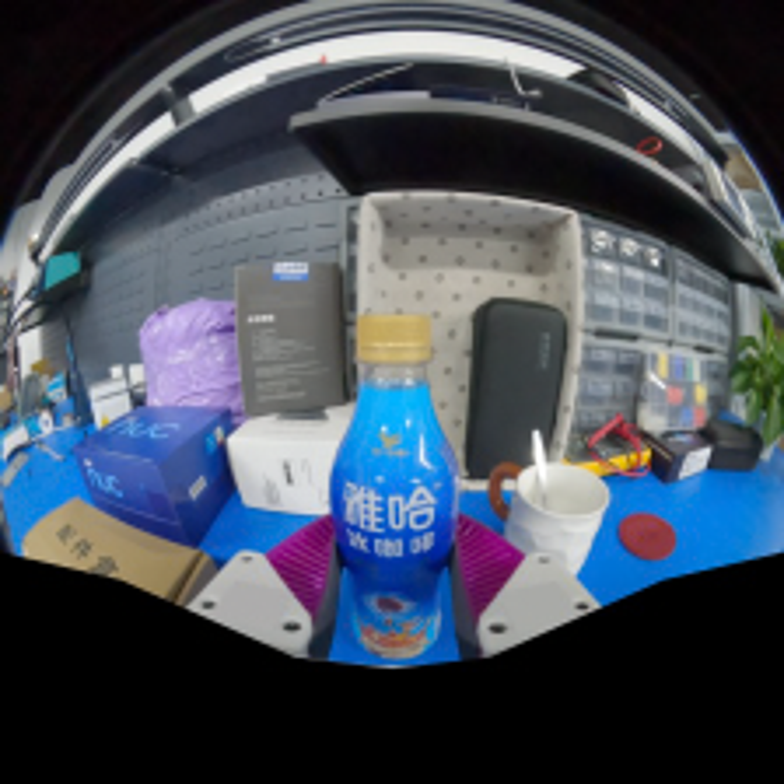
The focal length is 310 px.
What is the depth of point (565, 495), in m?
0.233
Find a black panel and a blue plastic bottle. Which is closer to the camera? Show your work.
Black panel: pixel (516, 379), depth ≈ 32.4 cm
Blue plastic bottle: pixel (393, 509), depth ≈ 9.8 cm
Depths: 9.8 < 32.4
Closer to the camera: blue plastic bottle
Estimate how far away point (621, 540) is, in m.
0.229
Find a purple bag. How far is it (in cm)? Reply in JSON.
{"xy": [187, 355], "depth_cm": 36.8}
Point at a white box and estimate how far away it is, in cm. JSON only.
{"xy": [281, 460], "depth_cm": 31.2}
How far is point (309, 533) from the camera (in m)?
0.117
